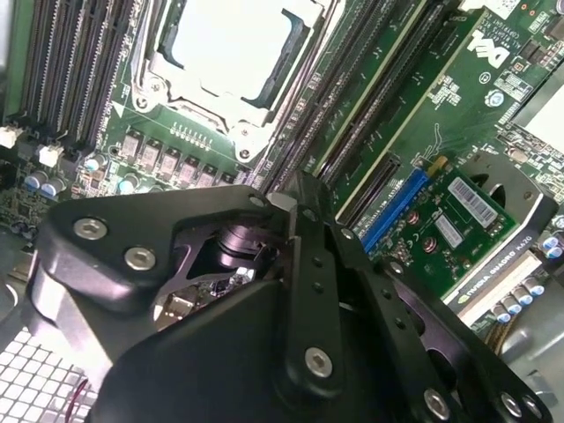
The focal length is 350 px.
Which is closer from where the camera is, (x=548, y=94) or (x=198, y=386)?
(x=198, y=386)

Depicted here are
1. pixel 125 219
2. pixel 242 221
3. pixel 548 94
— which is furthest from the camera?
pixel 548 94

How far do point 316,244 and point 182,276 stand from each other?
41mm

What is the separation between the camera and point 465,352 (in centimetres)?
9.6

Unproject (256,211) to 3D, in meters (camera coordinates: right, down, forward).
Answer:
(-0.008, 0.001, 0.114)

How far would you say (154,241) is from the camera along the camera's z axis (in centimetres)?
7.9

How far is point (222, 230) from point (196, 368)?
0.056 meters

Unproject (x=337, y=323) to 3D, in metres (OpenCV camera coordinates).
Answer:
(0.012, 0.025, 0.077)

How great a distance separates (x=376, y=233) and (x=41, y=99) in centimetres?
18.7

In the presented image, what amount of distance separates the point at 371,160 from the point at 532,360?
0.555ft

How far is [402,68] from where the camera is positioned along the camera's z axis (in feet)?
0.520

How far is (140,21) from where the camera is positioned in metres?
0.153

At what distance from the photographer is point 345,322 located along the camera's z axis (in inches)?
3.56

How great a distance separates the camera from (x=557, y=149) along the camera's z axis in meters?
0.172

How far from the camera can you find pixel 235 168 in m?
0.187

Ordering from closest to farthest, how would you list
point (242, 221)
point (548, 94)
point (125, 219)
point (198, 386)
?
point (198, 386) → point (125, 219) → point (242, 221) → point (548, 94)

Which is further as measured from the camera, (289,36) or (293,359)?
(289,36)

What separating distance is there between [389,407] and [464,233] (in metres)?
0.092

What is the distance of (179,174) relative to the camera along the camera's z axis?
7.45 inches

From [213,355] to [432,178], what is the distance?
147 mm

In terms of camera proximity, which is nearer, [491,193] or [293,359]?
[293,359]

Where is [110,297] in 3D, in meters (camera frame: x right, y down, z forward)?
(-0.033, 0.017, 0.068)

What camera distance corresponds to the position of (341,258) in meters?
0.115
